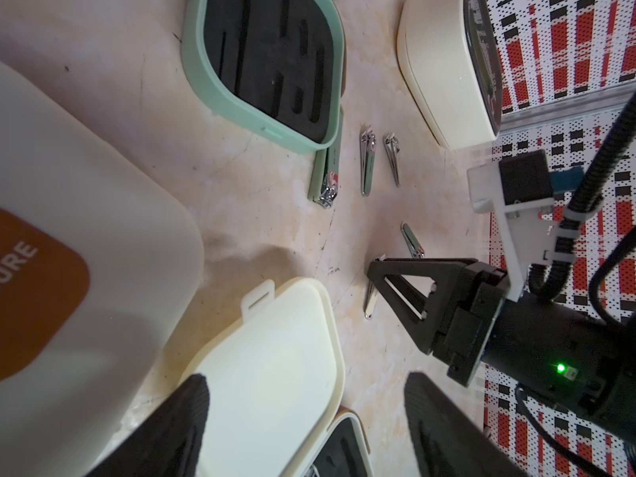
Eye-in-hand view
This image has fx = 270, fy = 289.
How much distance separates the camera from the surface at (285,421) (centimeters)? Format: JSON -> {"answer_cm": 17}
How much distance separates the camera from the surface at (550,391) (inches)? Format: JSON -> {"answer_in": 7}
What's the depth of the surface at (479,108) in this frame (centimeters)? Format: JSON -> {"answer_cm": 33}
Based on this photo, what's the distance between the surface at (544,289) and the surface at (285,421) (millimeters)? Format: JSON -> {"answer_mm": 190}
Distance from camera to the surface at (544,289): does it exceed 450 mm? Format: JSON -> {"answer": false}
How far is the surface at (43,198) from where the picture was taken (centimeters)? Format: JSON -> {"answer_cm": 7}
